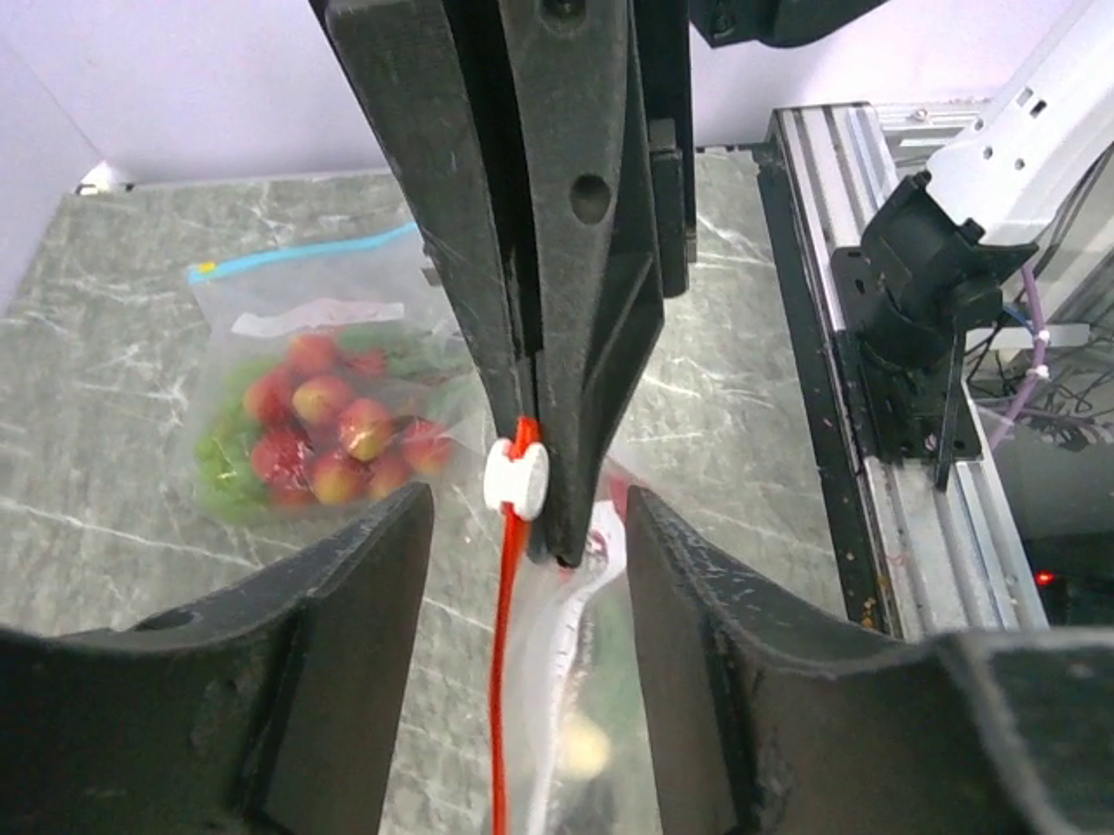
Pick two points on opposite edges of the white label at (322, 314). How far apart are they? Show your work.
Real span: about 12.3 cm
Edge pixels: (231, 327), (400, 303)
Span in the image = sqrt((400 - 231)^2 + (327 - 303)^2) = 171 px
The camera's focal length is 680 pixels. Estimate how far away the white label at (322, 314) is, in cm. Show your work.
Depth = focal length * real span / span in the image = 680 * 12.3 / 171 = 48.9 cm
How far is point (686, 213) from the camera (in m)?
0.178
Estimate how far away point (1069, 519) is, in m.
0.797
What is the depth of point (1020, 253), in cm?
38.4
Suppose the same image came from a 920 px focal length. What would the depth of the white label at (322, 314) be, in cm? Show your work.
Depth = focal length * real span / span in the image = 920 * 12.3 / 171 = 66.2 cm
